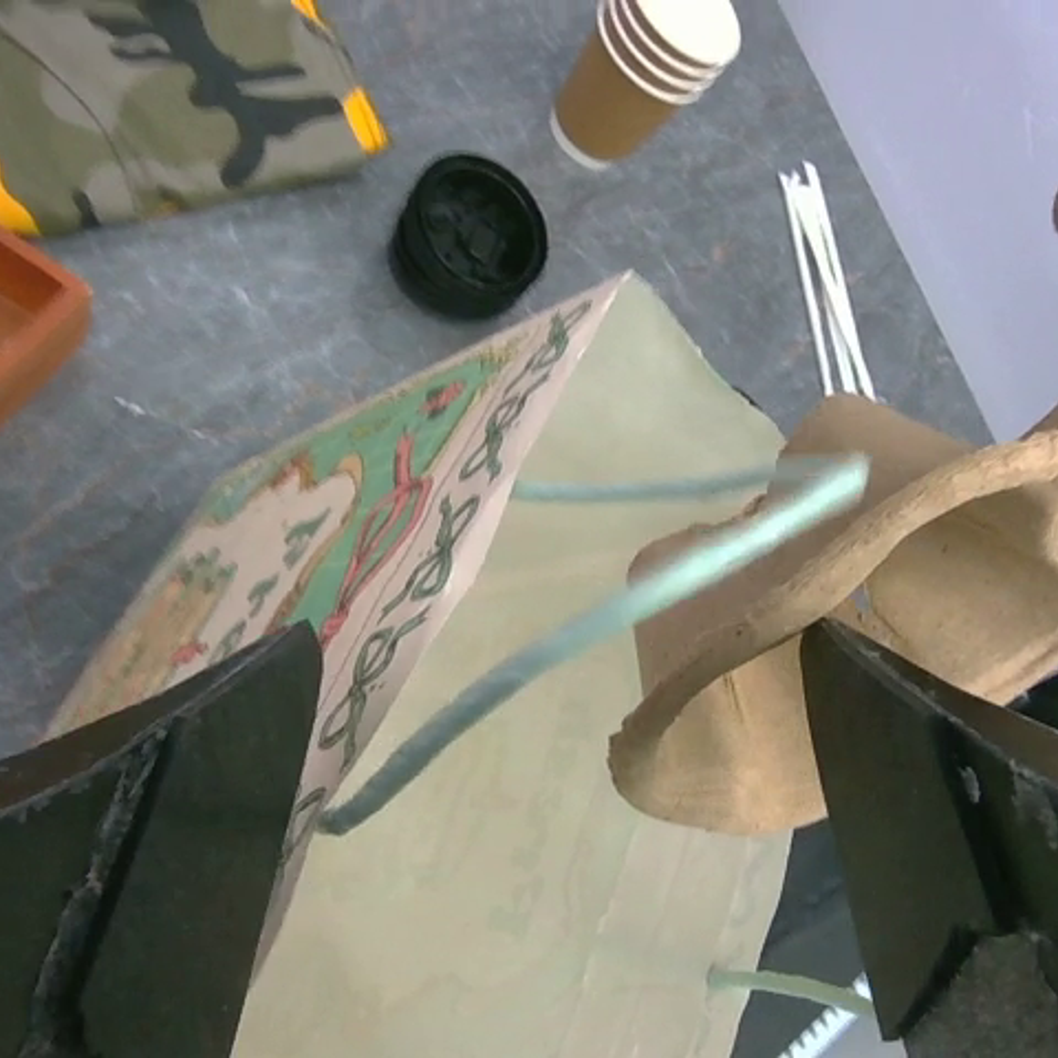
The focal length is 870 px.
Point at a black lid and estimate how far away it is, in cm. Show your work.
Pixel: (470, 243)
Endpoints: (436, 311), (506, 171)
Size in pixels = √((506 - 436)² + (311 - 171)²) = 157 px
Real size ≈ 9.7 cm
Distance from the camera = focal length × real size / size in pixels = 870 × 9.7 / 157 = 53.8 cm
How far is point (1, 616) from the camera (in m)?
0.37
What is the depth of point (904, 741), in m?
0.10
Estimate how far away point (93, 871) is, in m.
0.08
